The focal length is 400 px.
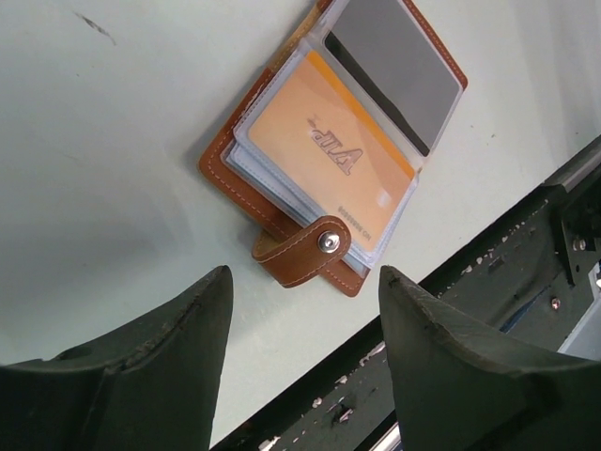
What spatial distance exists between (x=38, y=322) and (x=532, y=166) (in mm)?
329

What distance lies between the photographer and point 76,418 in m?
0.054

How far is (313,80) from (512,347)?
0.467 feet

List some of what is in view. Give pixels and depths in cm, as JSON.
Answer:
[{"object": "orange card", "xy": [328, 160], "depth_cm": 18.6}, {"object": "grey card", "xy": [392, 70], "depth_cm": 20.7}]

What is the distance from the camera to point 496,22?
279 millimetres

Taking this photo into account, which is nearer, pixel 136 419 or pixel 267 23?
pixel 136 419

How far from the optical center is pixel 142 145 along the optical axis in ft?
0.503

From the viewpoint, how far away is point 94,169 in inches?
5.69

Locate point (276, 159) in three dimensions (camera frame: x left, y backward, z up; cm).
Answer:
(1.0, -17.2, 2.8)

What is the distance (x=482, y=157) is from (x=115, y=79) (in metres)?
0.228

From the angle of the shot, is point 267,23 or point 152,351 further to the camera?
point 267,23

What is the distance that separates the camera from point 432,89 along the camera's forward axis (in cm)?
22.5

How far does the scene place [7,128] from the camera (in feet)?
0.429

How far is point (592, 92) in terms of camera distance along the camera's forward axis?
36.4 cm

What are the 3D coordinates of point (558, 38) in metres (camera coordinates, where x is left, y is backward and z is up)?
(-0.214, -0.328, 0.155)

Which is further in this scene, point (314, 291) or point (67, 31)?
point (314, 291)

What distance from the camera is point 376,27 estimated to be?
0.201m

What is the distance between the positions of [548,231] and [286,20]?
26.5cm
